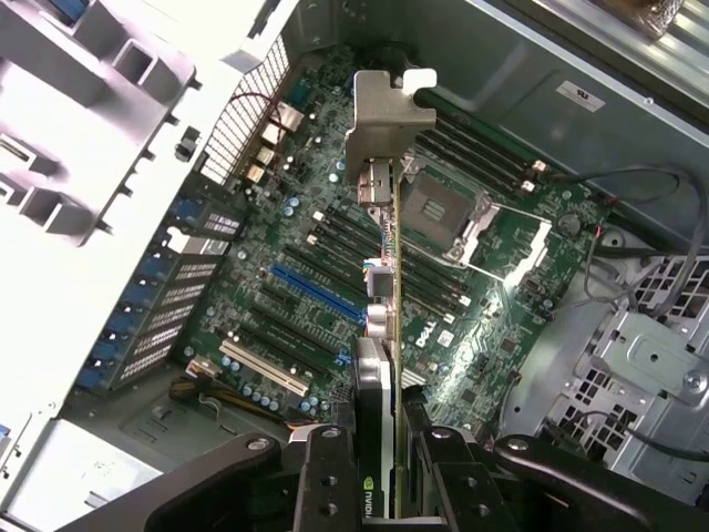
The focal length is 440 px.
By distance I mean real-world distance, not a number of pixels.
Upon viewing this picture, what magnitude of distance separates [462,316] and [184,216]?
0.818 ft

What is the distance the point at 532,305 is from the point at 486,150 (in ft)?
0.481

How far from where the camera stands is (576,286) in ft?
1.317

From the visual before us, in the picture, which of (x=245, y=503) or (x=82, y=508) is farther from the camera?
(x=82, y=508)

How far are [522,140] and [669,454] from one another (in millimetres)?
275

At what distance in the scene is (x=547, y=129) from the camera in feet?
1.143

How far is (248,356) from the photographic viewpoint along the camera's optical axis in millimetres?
382

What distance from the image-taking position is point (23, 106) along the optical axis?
401mm

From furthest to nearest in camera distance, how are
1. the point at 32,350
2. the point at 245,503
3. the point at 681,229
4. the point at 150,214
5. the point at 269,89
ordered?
the point at 32,350
the point at 681,229
the point at 269,89
the point at 150,214
the point at 245,503

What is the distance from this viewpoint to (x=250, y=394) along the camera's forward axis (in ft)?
1.284

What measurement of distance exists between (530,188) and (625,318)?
130mm

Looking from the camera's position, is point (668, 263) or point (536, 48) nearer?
point (536, 48)

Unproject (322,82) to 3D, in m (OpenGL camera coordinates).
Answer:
(-0.027, 0.169, -0.388)

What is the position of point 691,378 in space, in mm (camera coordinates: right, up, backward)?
(255, -80, -325)

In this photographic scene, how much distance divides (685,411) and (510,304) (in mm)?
150

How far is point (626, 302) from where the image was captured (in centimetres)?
40.5

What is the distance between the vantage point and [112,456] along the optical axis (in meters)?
0.250

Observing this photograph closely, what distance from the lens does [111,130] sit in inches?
15.83

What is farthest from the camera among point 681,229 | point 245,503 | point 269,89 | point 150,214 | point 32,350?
point 32,350

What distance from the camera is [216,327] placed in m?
0.391

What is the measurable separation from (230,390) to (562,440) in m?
0.275

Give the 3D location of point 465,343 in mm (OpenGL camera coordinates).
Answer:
(102, -65, -397)
